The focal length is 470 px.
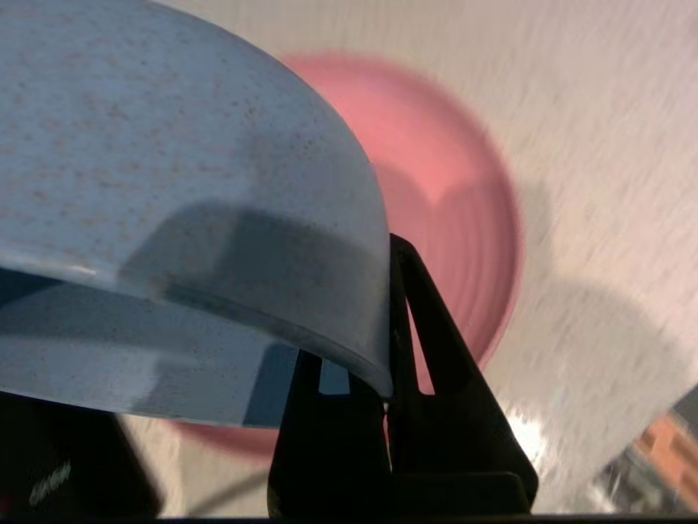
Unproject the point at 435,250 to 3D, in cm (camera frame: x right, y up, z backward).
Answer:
(4.1, 0.5, -23.2)

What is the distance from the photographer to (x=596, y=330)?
0.211 metres

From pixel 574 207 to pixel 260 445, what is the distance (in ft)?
0.607

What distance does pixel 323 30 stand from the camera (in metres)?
0.296

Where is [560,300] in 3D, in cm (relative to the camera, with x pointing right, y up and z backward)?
(9.6, -1.8, -21.7)

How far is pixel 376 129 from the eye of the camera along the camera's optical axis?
25.9cm

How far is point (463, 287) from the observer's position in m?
0.222

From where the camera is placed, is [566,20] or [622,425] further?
[566,20]

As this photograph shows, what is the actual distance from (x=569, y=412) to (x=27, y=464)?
0.252 meters

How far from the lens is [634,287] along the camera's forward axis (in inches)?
8.45

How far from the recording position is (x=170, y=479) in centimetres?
21.7

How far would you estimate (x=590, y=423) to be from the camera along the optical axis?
199mm

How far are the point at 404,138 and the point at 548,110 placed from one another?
0.249ft

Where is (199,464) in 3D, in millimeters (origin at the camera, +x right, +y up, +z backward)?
(-71, -96, -218)

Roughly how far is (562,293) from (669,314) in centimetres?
4.4

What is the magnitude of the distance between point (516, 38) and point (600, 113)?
65 mm

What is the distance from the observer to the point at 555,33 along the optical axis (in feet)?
0.882

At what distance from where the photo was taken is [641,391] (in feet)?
0.657

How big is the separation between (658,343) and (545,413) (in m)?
0.057
